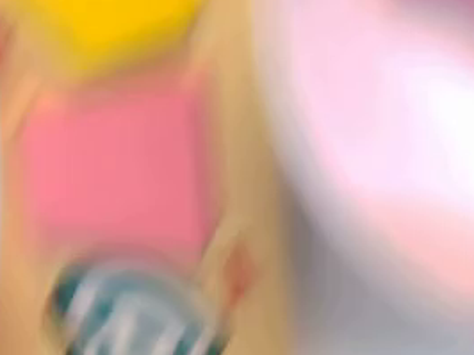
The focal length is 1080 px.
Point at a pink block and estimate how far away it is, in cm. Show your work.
Location: (114, 170)
Endpoints: (26, 190), (209, 166)
Size in the image = sqrt((209 - 26)^2 + (190 - 166)^2) = 185 px
True size ≈ 3.7 cm
Distance = focal length * true size / size in the image = 1080 * 3.7 / 185 = 21.6 cm
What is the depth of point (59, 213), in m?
0.214
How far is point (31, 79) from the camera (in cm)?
20.5
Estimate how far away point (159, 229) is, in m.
0.214
